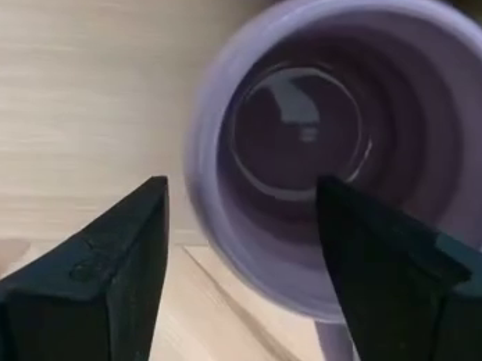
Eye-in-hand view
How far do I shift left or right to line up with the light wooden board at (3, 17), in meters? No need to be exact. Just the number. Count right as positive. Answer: -0.11
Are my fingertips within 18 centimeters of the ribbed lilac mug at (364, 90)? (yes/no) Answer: Yes
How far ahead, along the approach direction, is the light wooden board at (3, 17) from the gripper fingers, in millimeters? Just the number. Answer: 125
